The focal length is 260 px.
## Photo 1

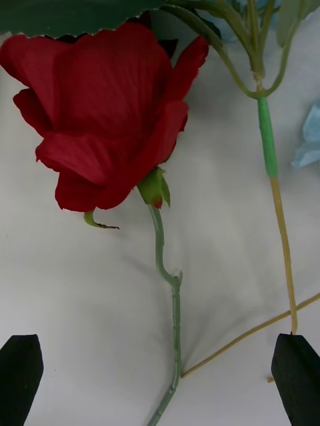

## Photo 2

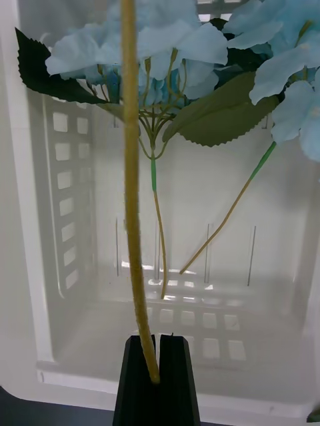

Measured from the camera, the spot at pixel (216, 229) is 299 mm away.
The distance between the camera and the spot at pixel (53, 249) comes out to 234 mm.
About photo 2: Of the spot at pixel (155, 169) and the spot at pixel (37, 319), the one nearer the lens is the spot at pixel (37, 319).
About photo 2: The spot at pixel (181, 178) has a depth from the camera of 292 mm.
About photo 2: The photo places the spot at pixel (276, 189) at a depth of 280 mm.
